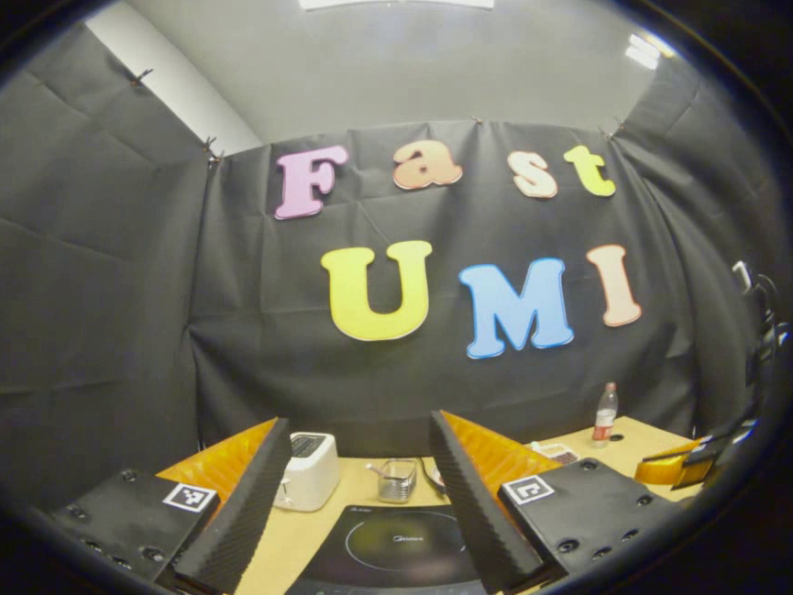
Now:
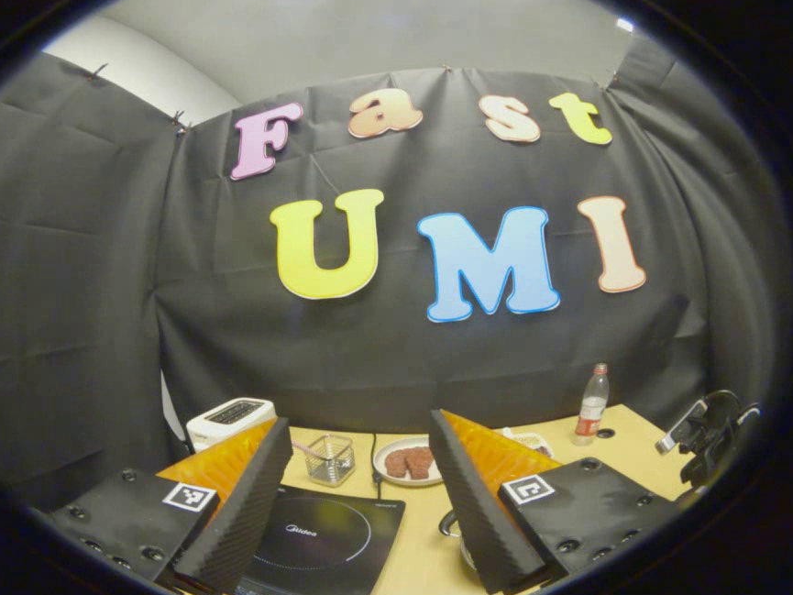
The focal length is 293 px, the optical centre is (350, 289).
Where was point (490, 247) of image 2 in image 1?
[519, 294]
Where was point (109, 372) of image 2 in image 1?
[146, 409]
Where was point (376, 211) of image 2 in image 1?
[425, 262]
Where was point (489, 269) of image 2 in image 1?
[518, 312]
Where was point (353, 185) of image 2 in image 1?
[401, 236]
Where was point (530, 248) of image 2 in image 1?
[550, 294]
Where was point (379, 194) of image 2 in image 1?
[427, 246]
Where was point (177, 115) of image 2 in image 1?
[209, 142]
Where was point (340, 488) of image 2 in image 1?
[408, 503]
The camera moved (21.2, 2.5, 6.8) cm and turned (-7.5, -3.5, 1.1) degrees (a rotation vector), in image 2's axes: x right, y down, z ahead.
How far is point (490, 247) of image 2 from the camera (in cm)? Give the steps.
In image 1: (519, 294)
Lens distortion: too large to triangulate
Depth: about 73.5 cm
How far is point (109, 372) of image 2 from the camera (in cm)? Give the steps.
In image 1: (146, 409)
Lens distortion: too large to triangulate
Depth: about 66.6 cm
